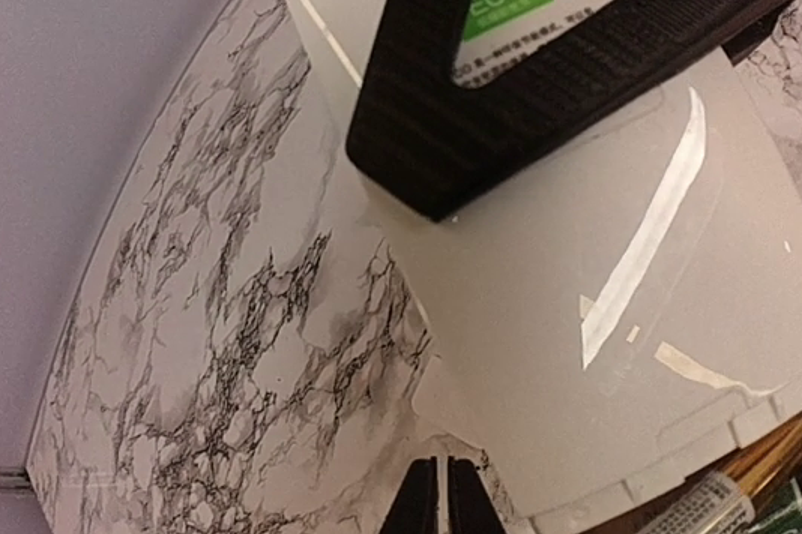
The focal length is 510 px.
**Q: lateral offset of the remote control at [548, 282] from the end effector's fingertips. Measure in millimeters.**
right 13 mm

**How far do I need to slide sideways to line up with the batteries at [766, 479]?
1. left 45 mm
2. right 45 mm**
2

